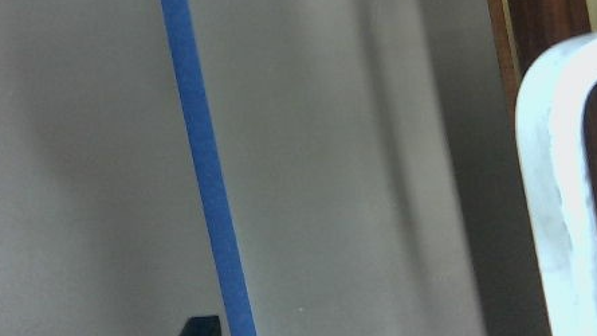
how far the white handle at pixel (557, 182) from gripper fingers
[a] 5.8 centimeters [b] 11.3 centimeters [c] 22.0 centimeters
[a] 5.8 centimeters
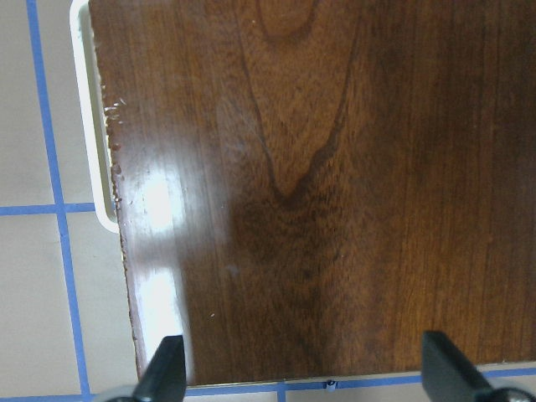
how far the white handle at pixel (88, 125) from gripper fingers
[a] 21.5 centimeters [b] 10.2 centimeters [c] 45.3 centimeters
[a] 21.5 centimeters
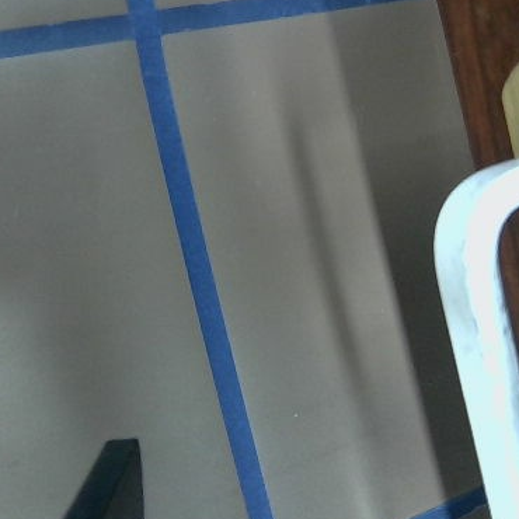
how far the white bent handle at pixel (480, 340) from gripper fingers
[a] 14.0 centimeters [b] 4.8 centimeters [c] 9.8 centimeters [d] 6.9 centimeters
[b] 4.8 centimeters
